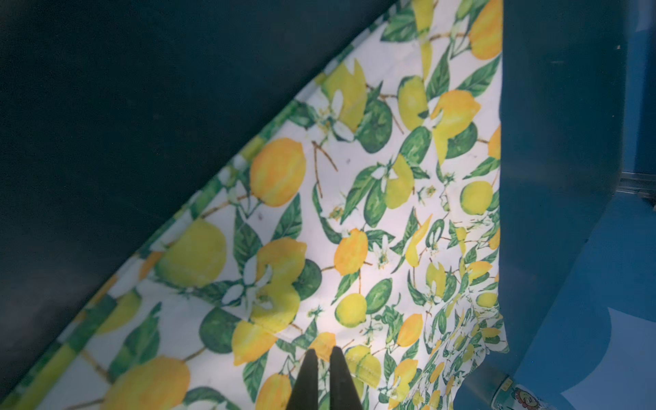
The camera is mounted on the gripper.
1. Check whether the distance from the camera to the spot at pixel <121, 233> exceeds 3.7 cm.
yes
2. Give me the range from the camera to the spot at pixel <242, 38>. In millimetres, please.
about 75 mm
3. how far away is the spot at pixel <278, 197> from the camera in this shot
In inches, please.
about 4 in
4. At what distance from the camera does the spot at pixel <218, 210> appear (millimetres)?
about 82 mm
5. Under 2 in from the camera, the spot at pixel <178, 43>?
no
